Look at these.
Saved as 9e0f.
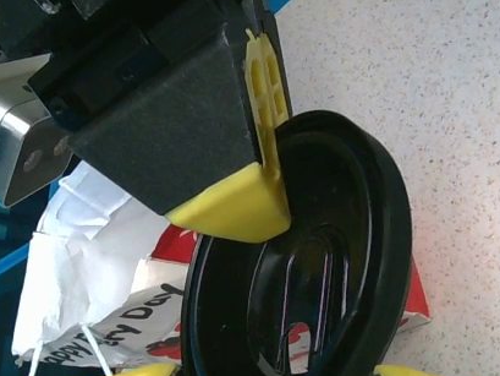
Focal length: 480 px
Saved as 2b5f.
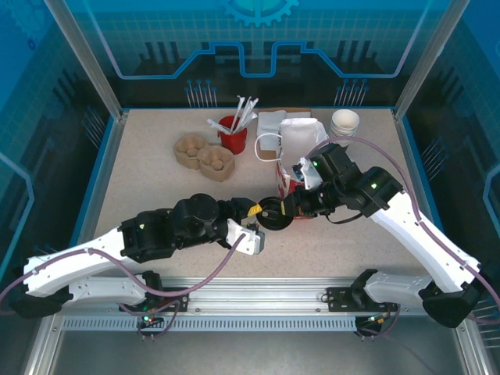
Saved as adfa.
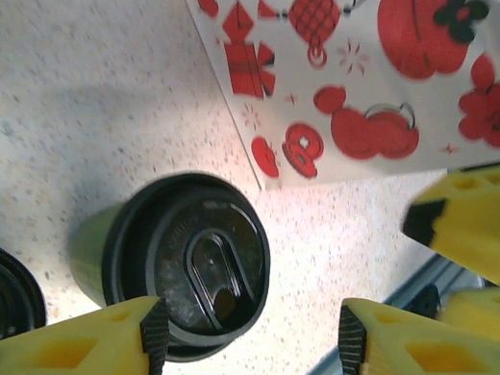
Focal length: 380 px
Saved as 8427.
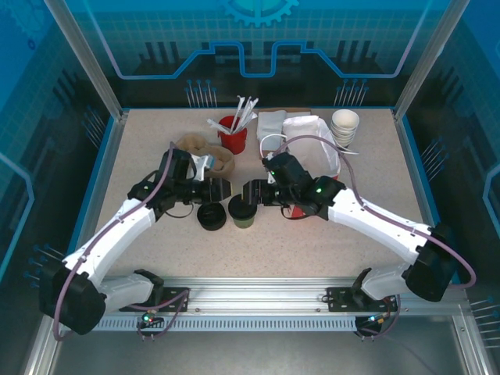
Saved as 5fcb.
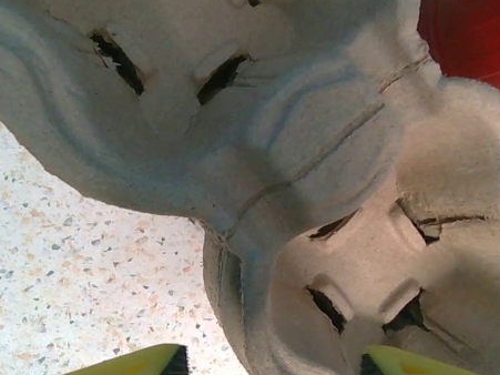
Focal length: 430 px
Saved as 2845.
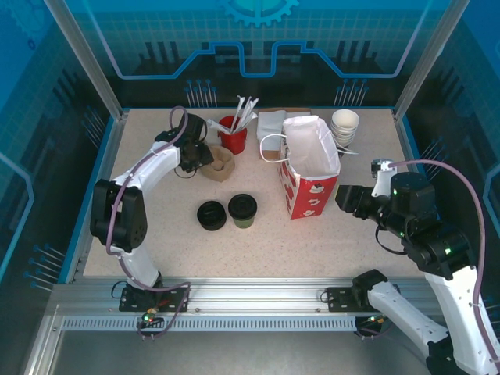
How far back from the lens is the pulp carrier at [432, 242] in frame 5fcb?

6.1 inches.

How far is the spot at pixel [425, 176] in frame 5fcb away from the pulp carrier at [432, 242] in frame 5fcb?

1.3 inches.

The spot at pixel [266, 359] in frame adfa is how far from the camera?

13.7 inches.

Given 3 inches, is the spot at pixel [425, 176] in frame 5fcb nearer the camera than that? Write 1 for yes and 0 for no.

0

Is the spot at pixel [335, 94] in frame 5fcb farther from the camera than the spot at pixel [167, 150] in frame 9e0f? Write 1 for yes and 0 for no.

0

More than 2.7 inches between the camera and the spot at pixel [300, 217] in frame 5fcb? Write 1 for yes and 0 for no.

1

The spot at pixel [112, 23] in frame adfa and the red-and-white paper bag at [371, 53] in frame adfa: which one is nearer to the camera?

The red-and-white paper bag at [371, 53] in frame adfa.

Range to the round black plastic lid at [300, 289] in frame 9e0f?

5.6 inches.

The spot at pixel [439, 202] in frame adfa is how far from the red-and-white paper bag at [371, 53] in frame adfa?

4.5 inches.

